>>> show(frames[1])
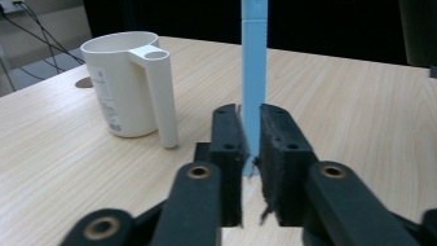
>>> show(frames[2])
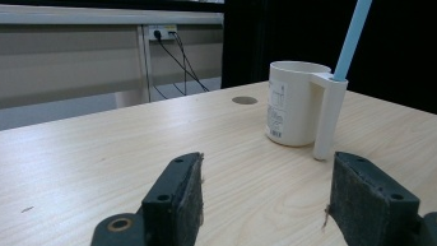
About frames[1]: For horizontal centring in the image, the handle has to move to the right.
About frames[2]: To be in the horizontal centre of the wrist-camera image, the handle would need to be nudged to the left.
